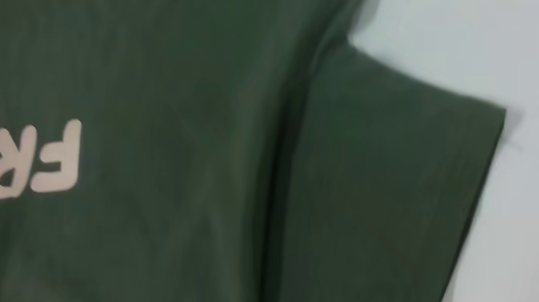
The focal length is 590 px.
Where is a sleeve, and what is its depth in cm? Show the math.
Position in the image: (393, 196)
Edges: (282, 199), (458, 258)
Size in the image = sqrt((458 - 282)^2 + (258 - 199)^2) = 186 px
Actual size: about 9.0 cm
Distance from the camera = focal length * actual size / size in the image = 590 * 9.0 / 186 = 28.5 cm
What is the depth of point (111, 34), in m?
0.404
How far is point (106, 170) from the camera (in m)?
0.363
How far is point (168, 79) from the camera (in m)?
0.370
